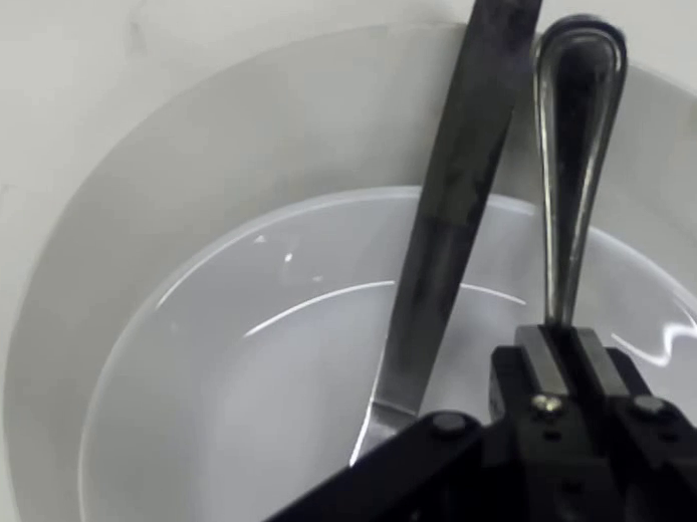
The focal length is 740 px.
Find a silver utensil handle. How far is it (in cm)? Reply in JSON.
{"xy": [579, 99], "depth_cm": 15.1}
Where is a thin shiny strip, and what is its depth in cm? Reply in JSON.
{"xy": [433, 266], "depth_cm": 17.2}
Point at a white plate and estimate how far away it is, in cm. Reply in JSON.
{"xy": [62, 301], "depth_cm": 20.2}
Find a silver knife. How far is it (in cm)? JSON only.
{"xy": [448, 201], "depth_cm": 16.6}
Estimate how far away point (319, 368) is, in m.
0.21
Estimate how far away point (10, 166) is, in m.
0.22
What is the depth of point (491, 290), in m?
0.19
